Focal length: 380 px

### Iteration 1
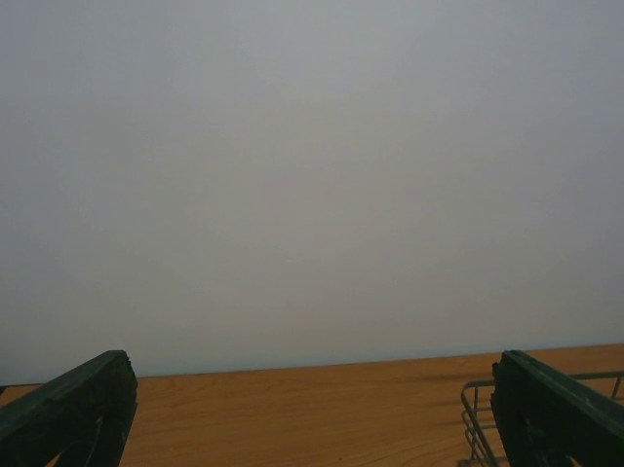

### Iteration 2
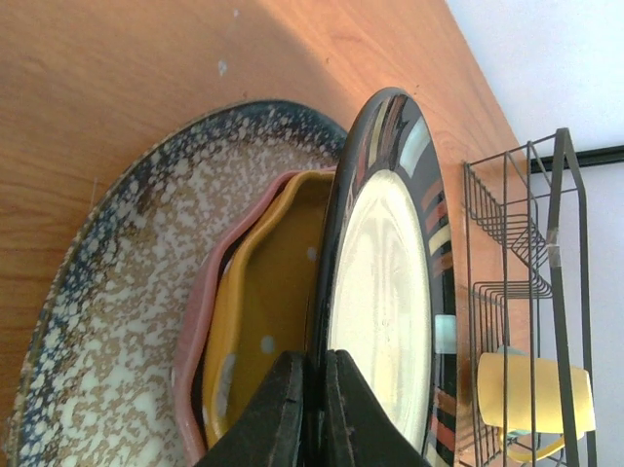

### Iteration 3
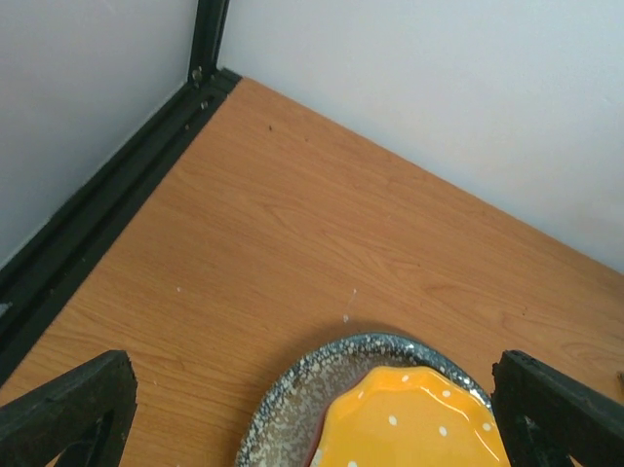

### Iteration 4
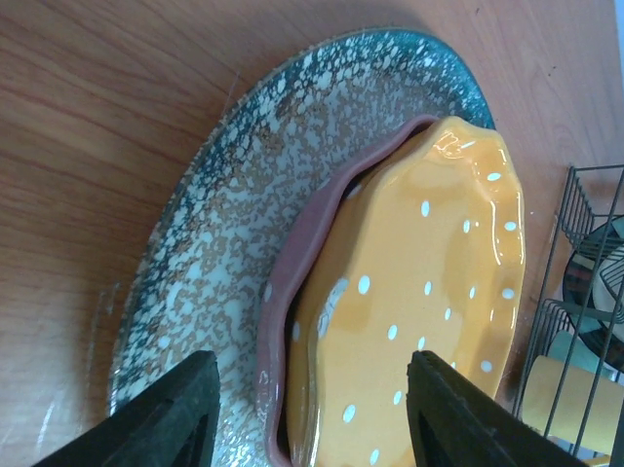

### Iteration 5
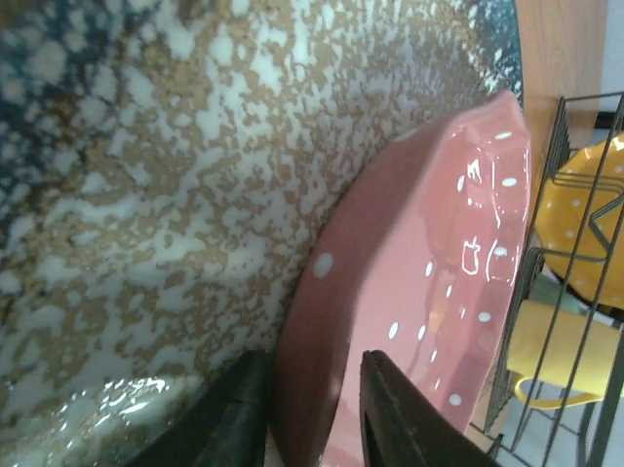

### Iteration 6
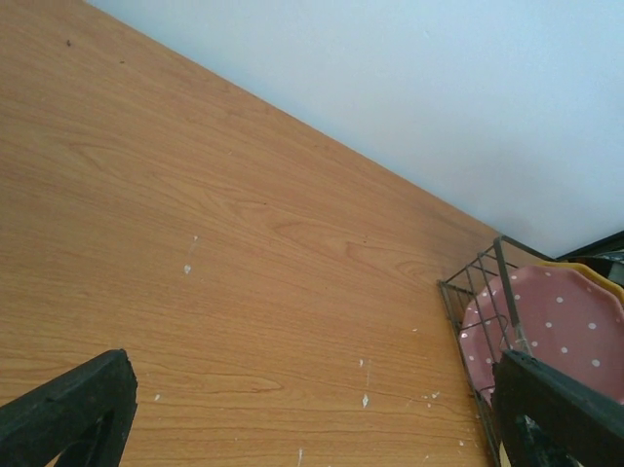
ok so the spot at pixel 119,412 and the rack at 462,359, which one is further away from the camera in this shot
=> The rack at 462,359
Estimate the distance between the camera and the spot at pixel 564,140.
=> About 62.3 cm
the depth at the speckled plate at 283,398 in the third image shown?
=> About 29.7 cm
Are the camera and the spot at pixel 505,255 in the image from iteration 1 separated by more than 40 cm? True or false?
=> True
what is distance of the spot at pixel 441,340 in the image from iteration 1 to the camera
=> About 65.3 cm
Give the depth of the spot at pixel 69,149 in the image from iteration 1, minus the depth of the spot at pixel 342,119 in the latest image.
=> -13.2 cm
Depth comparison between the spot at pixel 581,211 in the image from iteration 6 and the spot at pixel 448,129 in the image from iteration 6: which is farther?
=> The spot at pixel 581,211 in the image from iteration 6
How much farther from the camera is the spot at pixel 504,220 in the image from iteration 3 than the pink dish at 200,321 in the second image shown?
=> 44.0 cm
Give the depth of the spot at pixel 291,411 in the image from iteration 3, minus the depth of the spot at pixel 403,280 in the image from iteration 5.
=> 16.1 cm
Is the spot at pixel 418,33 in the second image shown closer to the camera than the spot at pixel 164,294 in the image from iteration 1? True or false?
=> True
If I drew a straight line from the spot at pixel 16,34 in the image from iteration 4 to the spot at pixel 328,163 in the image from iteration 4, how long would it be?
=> About 10.6 cm
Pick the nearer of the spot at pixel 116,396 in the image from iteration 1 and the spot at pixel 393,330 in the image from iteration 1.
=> The spot at pixel 116,396 in the image from iteration 1
